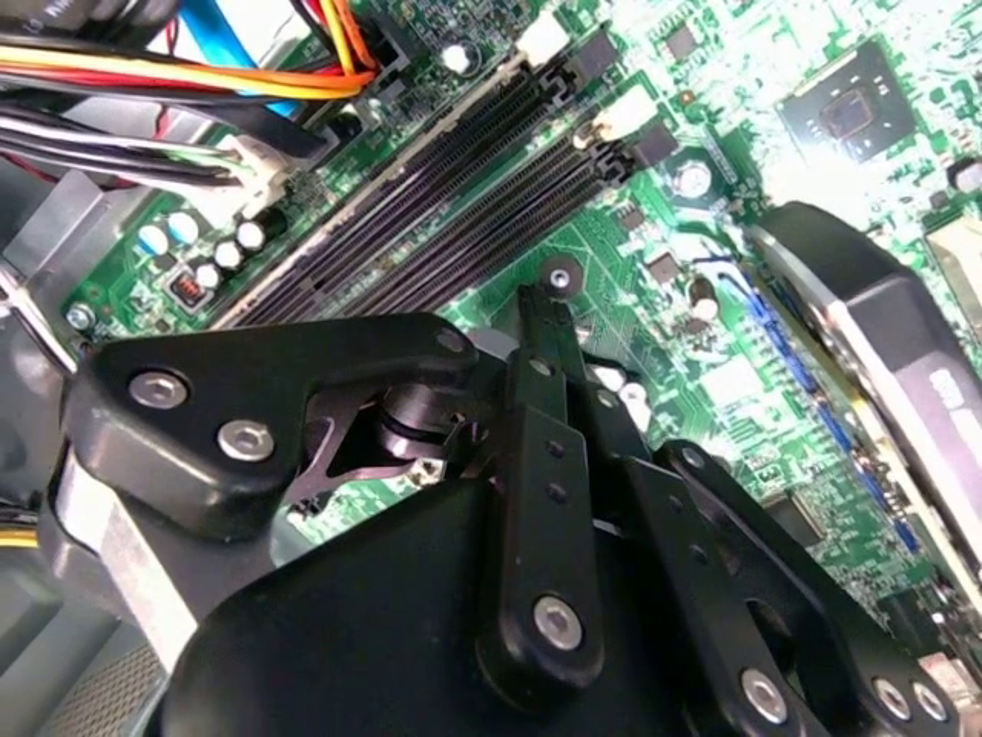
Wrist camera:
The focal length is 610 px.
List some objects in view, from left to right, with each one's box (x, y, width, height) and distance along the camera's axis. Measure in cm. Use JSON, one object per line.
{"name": "green motherboard", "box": [64, 0, 918, 613], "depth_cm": 13.0}
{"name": "blue cable", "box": [181, 0, 117, 117], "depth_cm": 10.2}
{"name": "white power connector", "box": [181, 135, 114, 94], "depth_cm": 13.2}
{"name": "black memory slot", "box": [241, 71, 333, 255], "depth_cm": 14.2}
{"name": "orange cable", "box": [333, 0, 44, 69], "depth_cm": 10.4}
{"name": "black memory slot", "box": [344, 141, 287, 174], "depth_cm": 14.2}

